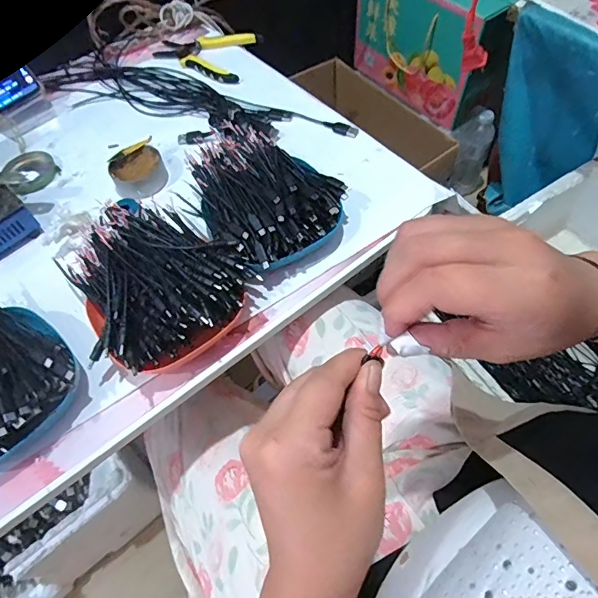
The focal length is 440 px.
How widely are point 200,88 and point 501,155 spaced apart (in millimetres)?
556

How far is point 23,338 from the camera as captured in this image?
40.0 centimetres

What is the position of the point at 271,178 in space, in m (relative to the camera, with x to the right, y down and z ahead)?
(-0.029, -0.127, 0.468)

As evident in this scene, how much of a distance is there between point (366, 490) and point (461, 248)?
122 millimetres

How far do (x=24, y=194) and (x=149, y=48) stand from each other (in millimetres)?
319

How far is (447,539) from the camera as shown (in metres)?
0.302

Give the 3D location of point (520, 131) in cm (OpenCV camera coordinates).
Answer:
(38.9, -29.5, 78.1)

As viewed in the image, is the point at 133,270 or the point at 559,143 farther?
the point at 559,143

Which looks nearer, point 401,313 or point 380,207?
point 401,313

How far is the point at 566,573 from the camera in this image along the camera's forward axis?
0.215 m

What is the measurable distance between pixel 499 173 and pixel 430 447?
63.6 cm

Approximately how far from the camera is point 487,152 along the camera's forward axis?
1039mm

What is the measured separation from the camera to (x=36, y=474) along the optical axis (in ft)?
1.236

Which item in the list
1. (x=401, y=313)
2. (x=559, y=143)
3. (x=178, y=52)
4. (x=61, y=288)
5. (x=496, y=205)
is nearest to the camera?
(x=401, y=313)

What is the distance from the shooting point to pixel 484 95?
94.3cm

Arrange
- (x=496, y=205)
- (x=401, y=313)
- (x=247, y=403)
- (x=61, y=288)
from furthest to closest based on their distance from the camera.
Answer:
(x=496, y=205) → (x=247, y=403) → (x=61, y=288) → (x=401, y=313)

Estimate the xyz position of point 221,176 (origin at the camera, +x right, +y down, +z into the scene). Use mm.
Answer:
(-84, -133, 482)

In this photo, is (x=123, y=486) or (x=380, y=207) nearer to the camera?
(x=380, y=207)

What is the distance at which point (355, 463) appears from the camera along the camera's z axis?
0.693 ft

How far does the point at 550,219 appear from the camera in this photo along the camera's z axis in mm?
862

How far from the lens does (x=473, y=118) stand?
39.01 inches

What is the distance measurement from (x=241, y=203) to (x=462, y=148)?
0.775 m

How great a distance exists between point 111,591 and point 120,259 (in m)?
0.686
